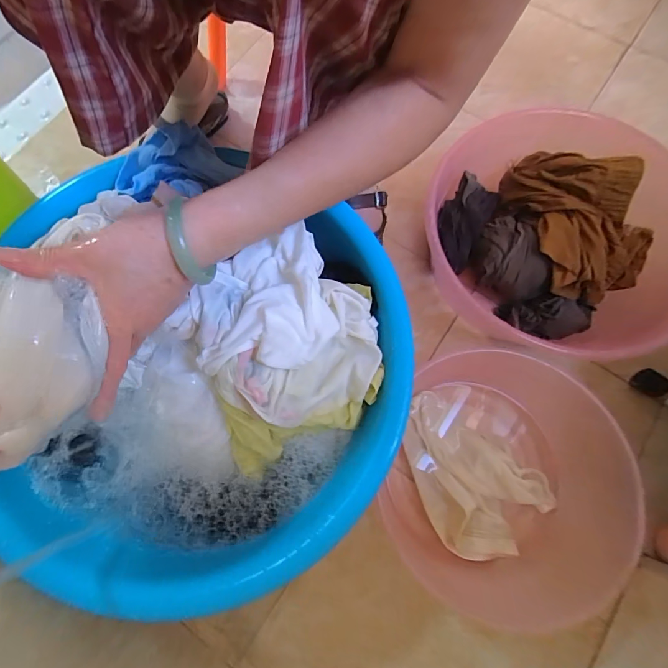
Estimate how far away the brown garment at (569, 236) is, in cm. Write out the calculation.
Endpoints: (499, 183), (640, 182)
Real span ≈ 19.6 cm
Span in the image = √((640 - 499)² + (183 - 182)²) = 141 px
Focal length ≈ 360 px
Distance = focal length · real span / span in the image = 360 · 19.6 / 141 = 50.0 cm
